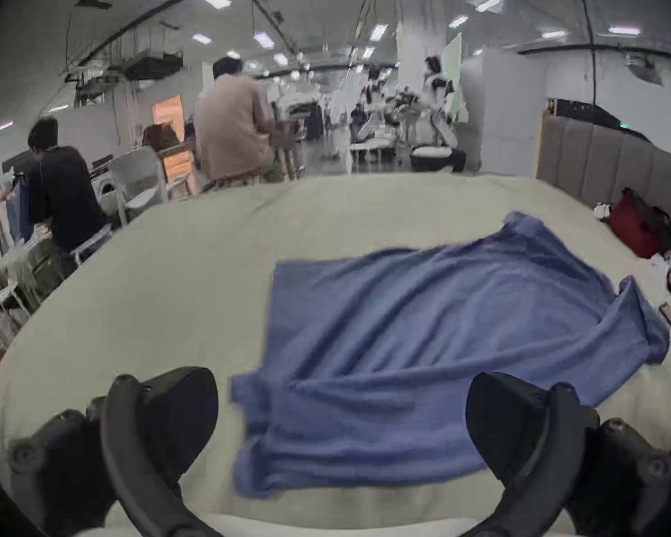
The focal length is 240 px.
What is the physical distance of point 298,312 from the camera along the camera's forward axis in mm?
313

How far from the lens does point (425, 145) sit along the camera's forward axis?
2.745 meters

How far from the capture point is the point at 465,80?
7.976 ft

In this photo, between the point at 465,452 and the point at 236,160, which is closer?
the point at 465,452

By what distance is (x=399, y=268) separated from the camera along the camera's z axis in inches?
14.17

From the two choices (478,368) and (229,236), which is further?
(229,236)

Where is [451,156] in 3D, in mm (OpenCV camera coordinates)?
(1390, -1337, 2454)

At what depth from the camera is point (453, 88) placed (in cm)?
210.9

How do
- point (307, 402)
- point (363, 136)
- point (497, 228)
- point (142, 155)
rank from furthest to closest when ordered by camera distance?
point (363, 136)
point (142, 155)
point (497, 228)
point (307, 402)

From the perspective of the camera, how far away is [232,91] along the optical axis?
100.2 centimetres

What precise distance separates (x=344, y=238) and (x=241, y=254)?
0.210 m

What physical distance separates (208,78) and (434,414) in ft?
23.686

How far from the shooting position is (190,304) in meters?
0.340

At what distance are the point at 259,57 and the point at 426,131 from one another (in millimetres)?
6122

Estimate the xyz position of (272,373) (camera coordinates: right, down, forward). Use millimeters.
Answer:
(-68, 113, 237)

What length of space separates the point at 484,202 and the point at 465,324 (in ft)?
1.753

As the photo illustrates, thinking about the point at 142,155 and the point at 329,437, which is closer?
the point at 329,437

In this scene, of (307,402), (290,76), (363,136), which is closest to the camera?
(307,402)

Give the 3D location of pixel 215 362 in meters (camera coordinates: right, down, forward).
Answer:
(-0.142, 0.112, 0.250)

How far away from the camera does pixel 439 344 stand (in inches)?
9.74

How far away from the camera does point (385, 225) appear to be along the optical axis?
0.516 meters

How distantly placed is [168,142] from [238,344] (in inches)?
87.72

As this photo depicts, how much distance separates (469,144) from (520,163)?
0.779 metres
